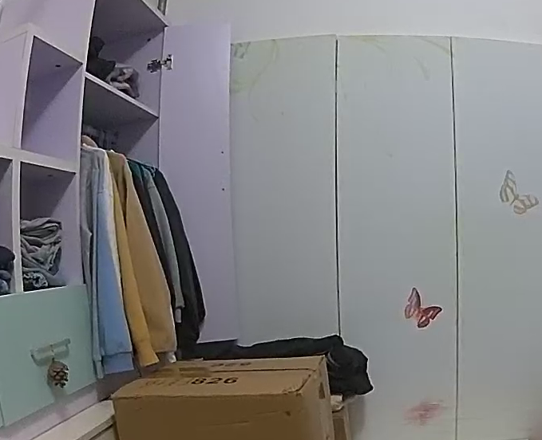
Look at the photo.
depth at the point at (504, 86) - 1.59 m
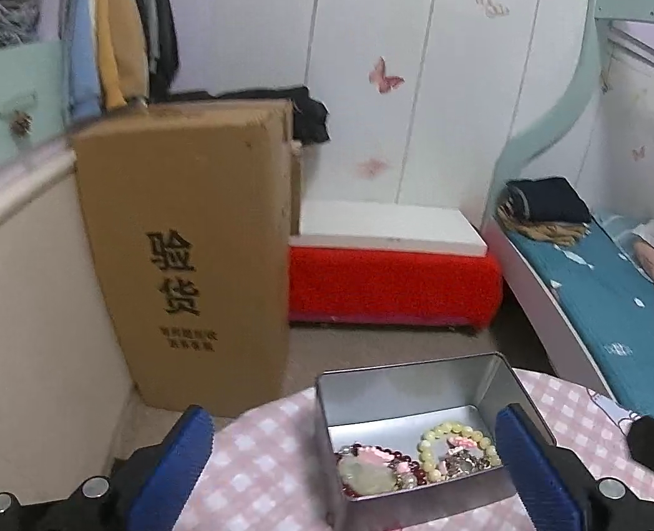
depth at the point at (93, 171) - 0.70 m
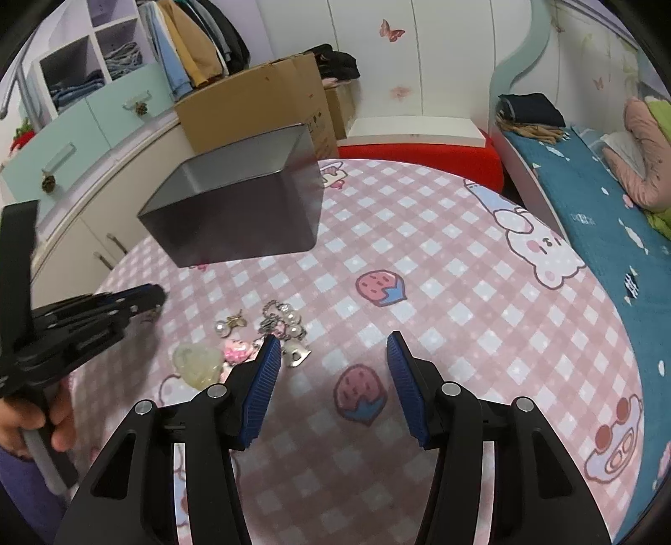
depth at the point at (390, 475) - 0.09 m
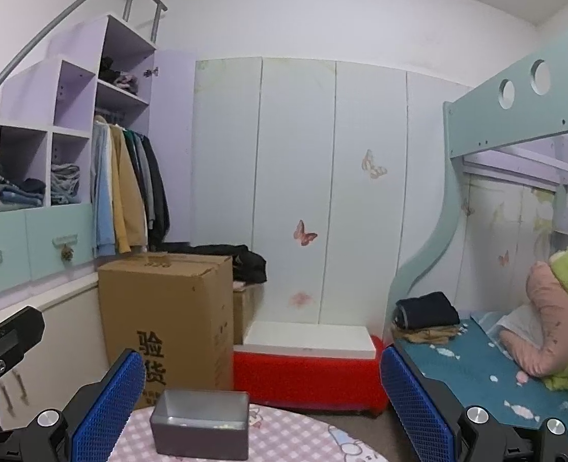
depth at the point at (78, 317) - 0.91 m
